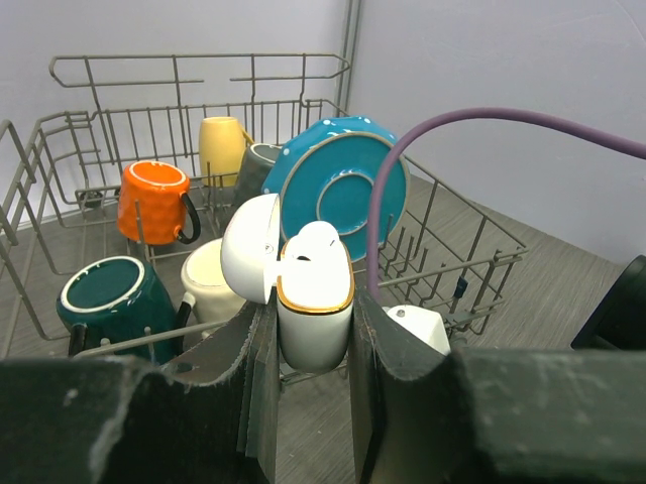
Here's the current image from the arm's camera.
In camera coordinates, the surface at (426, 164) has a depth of 91 centimetres.
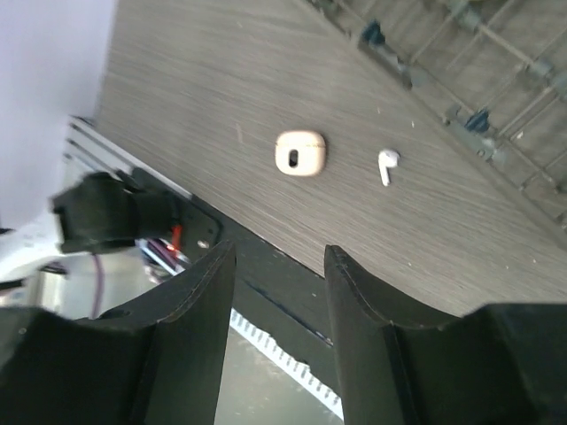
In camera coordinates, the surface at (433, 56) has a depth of 29 centimetres.
